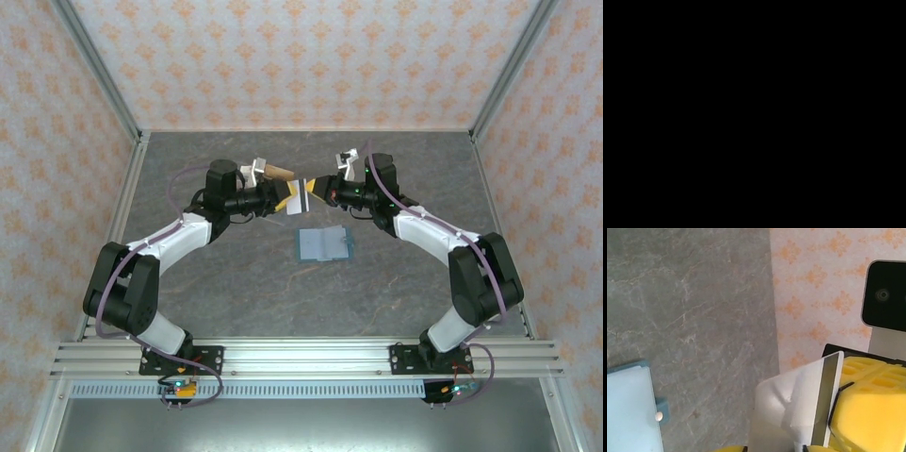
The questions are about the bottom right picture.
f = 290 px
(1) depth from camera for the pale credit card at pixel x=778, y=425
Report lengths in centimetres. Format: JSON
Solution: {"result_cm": 8.1}
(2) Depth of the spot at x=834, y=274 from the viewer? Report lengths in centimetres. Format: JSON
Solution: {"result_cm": 69.9}
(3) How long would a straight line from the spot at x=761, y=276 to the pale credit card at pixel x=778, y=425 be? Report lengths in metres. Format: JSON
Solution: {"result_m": 0.579}
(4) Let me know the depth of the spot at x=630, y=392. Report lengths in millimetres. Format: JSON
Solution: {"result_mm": 277}
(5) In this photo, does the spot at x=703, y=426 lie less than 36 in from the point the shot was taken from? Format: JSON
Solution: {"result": true}
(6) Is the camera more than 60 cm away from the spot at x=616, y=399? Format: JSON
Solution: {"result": false}
